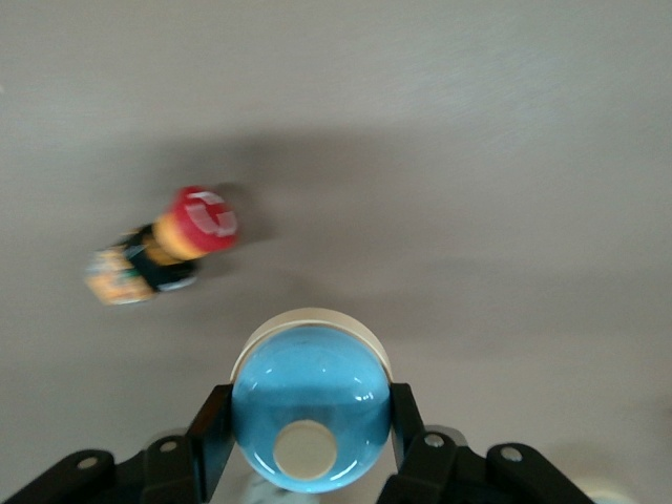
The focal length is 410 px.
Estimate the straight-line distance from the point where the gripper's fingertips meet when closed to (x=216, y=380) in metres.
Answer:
0.125

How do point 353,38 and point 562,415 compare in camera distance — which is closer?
point 353,38

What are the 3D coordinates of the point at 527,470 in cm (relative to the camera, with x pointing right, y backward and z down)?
(4.6, -9.7, 5.3)

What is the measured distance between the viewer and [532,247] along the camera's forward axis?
22.0 cm

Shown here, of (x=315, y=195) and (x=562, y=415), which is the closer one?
(x=315, y=195)

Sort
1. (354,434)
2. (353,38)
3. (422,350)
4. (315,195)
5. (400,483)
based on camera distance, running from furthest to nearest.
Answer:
(422,350) > (315,195) > (353,38) > (354,434) > (400,483)

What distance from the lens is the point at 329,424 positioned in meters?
0.125

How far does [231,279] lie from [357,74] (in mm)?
134

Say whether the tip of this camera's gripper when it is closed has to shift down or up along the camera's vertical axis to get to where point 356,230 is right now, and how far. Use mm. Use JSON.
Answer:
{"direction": "up", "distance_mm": 73}

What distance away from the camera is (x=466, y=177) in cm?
21.2

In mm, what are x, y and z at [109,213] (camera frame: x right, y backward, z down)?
(-134, -236, -23)

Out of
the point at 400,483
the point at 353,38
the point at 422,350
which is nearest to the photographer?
the point at 400,483

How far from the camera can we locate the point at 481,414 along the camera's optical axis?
254 mm

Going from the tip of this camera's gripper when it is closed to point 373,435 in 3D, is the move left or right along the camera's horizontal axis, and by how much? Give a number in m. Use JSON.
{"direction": "right", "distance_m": 0.022}

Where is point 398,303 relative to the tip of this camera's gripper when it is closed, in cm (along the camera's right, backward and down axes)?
(4.6, -7.2, -3.1)

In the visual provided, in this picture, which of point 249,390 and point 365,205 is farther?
point 365,205

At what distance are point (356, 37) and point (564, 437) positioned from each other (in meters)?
0.266

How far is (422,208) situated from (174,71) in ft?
0.486

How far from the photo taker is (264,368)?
0.431ft

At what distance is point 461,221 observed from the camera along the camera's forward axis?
219 mm

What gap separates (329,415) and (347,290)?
0.378 feet

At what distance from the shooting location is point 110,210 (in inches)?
9.28

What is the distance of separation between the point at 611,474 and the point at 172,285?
297 millimetres

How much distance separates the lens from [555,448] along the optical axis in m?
0.258

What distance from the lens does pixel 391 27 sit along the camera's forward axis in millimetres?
194

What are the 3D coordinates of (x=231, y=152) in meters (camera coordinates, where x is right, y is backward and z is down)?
(-0.058, -0.219, -0.055)

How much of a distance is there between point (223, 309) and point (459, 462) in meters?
0.176
